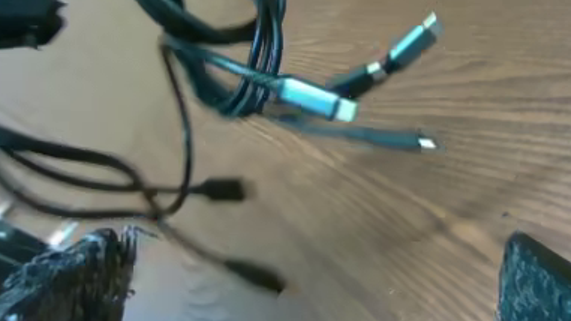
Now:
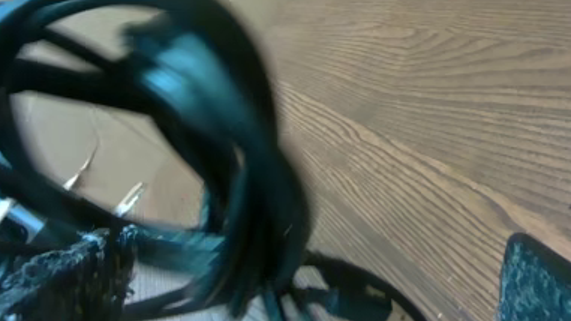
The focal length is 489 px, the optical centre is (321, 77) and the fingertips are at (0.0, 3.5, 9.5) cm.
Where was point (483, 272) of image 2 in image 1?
[423, 284]
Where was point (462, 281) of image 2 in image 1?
[403, 293]
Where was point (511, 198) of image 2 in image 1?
[448, 208]
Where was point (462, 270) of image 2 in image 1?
[402, 283]
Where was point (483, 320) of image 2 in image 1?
out of view
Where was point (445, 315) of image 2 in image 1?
out of view
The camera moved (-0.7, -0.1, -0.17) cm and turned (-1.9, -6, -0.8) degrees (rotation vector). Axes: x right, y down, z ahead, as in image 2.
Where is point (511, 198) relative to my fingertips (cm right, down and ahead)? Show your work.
Same point in image 1: (448, 208)
Lens distortion: small
Corrected for the turn = (448, 208) rotated by (1.9, 6, 0.8) degrees = (501, 197)
Shift in x = 501 - 511 = -10 px
Pixels from centre = 501 - 321 = 180 px
Depth = (focal length * move right - pixels from centre * move ahead) / shift = (489 * (-0.7) - 180 * (-0.17)) / (-10) = (-342.3 - (-30.6)) / (-10) = -311.7 / (-10) = 31.2 cm
Right of the camera ≈ 12.2 cm
Down from the camera ≈ 7.8 cm
From the fingertips = (right, down, depth) - fingertips = (12.2, 7.8, 31.2) - (0.0, 3.5, 9.5) = (12.2, 4.3, 21.7) cm
Is that point where the fingertips would close? no
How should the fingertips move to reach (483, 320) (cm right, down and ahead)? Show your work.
Same point in image 1: out of view, so can't triangulate
Depth ≈ 27.7 cm
Right of the camera ≈ 9.3 cm
Down from the camera ≈ 13.9 cm
From the fingertips = (right, down, depth) - fingertips = (9.3, 13.9, 27.7) - (0.0, 3.5, 9.5) = (9.3, 10.4, 18.2) cm
Is that point where the fingertips would close? no
